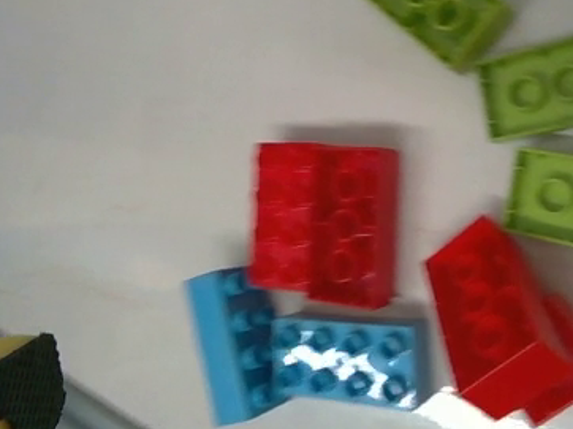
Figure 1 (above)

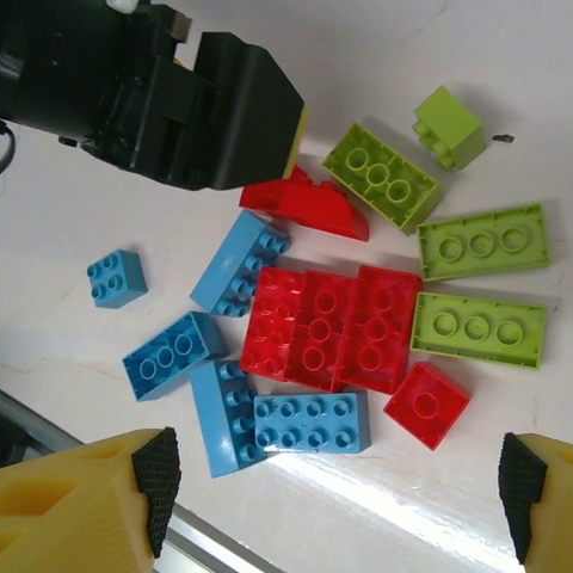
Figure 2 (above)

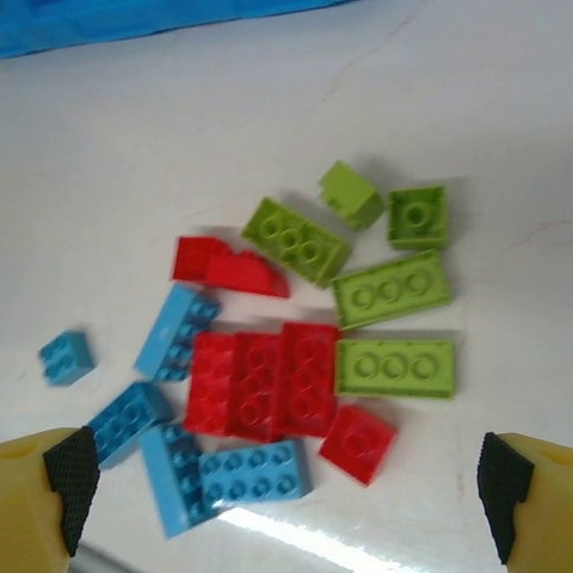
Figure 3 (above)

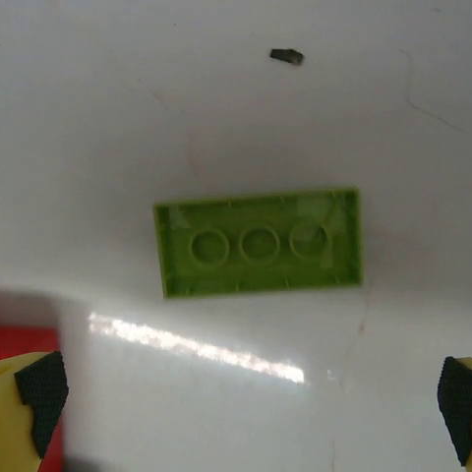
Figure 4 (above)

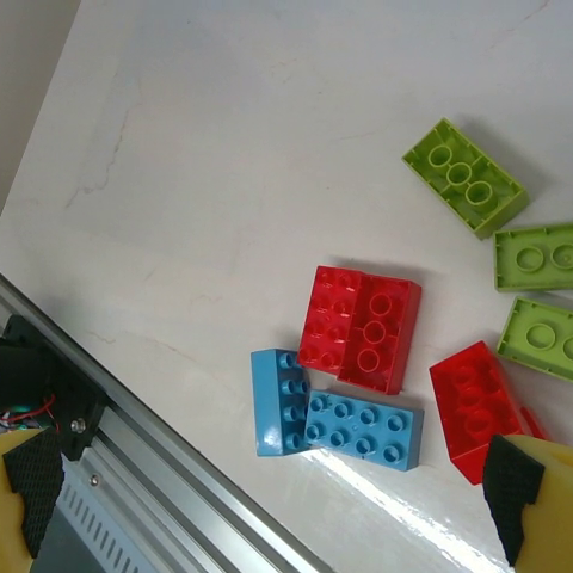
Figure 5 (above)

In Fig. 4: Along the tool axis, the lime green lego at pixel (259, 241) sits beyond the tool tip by 43 mm.
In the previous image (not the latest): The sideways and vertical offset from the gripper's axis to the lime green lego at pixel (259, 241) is 2 mm right and 14 mm up.
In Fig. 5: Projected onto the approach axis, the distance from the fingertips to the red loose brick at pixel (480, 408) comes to 94 mm.
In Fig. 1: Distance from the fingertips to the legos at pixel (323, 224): 164 mm.
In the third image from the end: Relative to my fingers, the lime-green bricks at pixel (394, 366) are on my right.
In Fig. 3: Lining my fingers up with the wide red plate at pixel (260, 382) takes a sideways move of 16 mm left.
